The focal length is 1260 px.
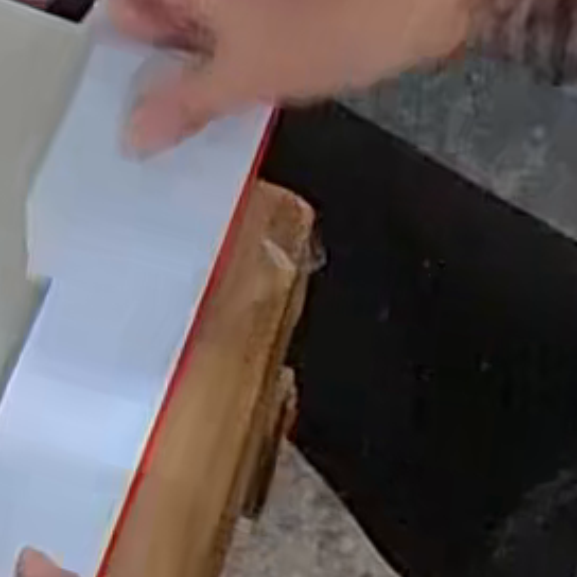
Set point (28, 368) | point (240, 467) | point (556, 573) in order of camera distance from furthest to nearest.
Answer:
point (556, 573)
point (240, 467)
point (28, 368)

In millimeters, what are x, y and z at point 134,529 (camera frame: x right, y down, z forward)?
(-55, 87, 451)

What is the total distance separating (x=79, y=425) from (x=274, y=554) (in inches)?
28.97

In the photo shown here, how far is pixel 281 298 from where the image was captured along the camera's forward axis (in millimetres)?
483

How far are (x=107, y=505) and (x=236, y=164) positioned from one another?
0.136 metres

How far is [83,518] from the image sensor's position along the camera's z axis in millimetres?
429

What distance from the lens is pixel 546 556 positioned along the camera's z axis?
0.565m

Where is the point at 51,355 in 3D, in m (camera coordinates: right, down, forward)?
(-0.083, 0.023, 0.440)

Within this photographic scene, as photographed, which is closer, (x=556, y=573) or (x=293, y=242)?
(x=293, y=242)

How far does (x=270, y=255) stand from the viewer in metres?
0.481

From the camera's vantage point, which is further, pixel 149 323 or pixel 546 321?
pixel 546 321

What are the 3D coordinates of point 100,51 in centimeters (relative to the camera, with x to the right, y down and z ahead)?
(-7.1, -8.9, 48.6)

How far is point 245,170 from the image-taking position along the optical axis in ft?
1.562

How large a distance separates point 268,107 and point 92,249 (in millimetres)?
84

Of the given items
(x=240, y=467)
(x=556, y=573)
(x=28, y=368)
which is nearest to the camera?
(x=28, y=368)

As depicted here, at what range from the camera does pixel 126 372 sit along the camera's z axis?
450 millimetres

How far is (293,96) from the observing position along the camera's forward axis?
0.475 m

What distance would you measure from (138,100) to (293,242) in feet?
0.260

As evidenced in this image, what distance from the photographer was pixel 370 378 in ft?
1.929

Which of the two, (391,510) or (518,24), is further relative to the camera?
(391,510)

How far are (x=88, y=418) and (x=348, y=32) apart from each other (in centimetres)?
16.3

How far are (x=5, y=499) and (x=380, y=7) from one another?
21.3cm

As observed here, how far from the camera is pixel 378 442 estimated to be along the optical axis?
0.585 meters
